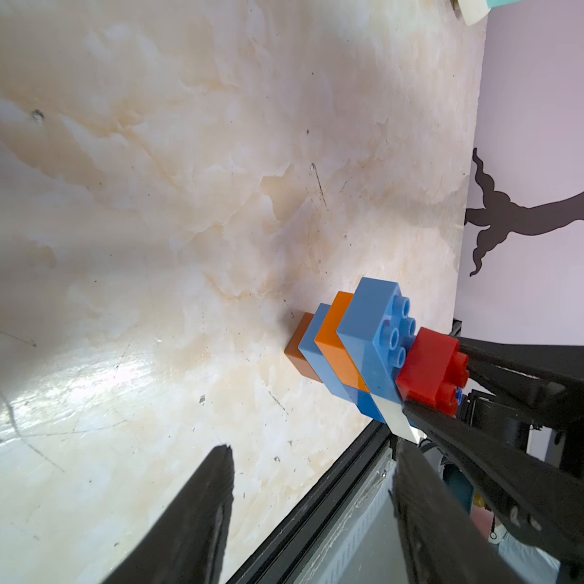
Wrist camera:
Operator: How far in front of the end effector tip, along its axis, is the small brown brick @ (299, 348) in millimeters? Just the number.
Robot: 91
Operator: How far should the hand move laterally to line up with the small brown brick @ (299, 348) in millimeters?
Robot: left: 6
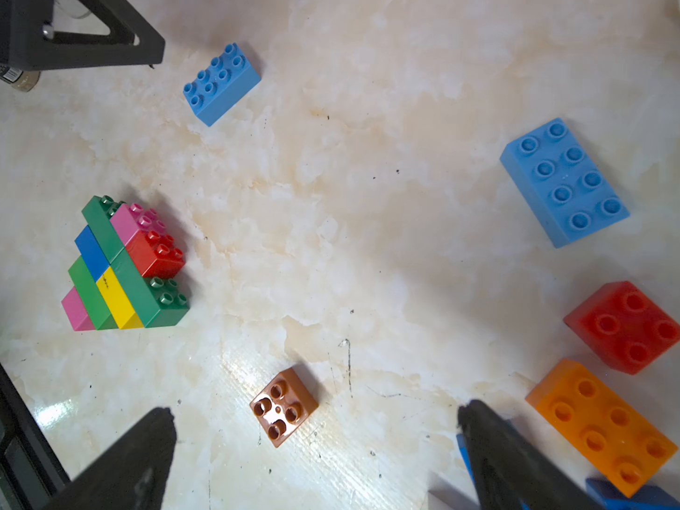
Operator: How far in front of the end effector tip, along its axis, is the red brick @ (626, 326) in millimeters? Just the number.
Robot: 65
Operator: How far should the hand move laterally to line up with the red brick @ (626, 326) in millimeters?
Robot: right: 155
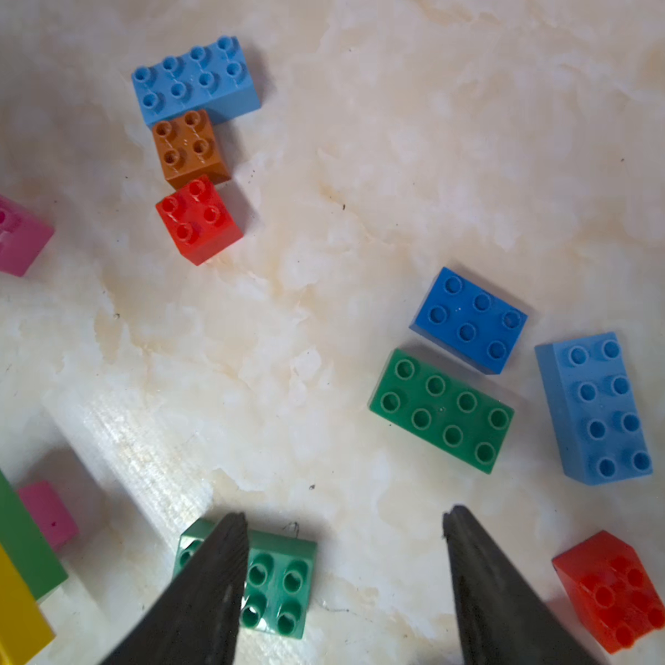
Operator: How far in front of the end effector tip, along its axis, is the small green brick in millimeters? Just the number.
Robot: 42
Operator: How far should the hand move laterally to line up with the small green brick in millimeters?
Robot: left: 31
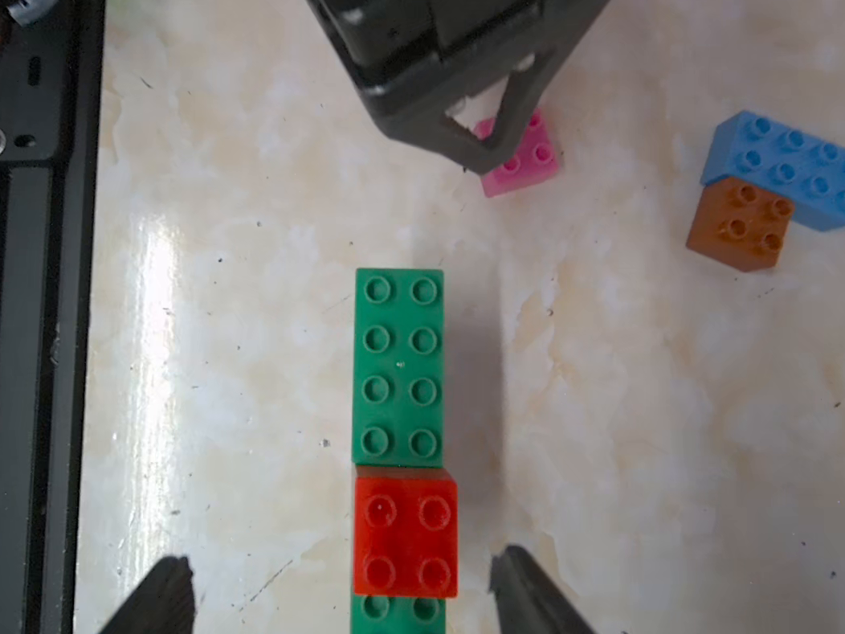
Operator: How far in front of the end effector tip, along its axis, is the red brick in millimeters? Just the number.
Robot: 51
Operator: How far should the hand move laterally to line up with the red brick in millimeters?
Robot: right: 17
